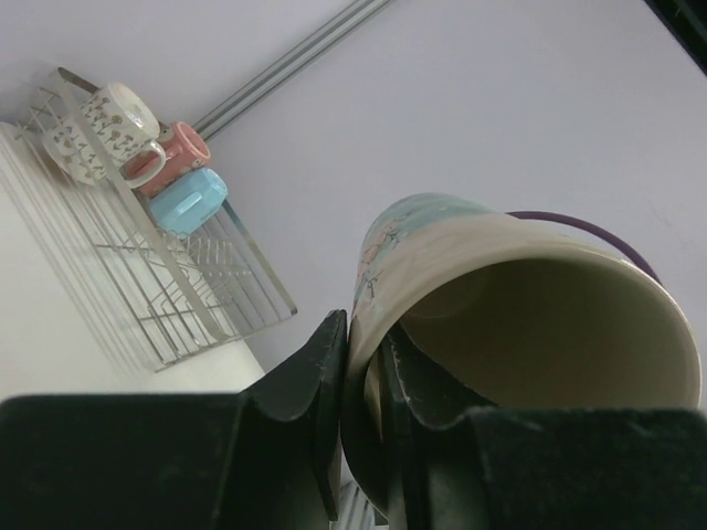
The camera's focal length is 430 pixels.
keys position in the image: Not visible.
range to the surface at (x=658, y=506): 2.9 cm.
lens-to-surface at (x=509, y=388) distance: 16.2 cm.
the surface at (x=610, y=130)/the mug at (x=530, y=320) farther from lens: The surface at (x=610, y=130).
